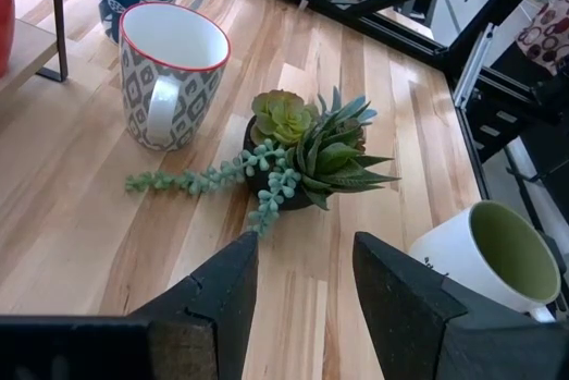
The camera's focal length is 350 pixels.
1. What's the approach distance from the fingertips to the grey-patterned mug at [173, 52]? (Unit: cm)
Approx. 24 cm.
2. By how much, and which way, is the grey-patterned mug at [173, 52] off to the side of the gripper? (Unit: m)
0.10 m left, roughly.
